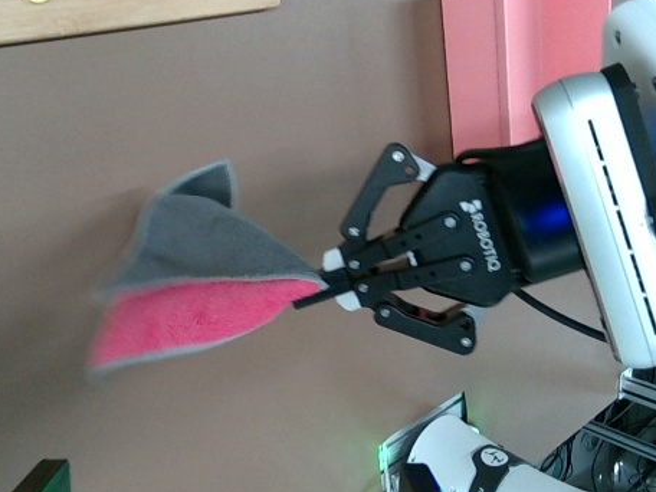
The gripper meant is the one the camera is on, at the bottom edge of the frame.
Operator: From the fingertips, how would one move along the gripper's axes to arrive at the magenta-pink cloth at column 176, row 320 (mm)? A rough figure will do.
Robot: left 50 millimetres, up 10 millimetres, forward 187 millimetres
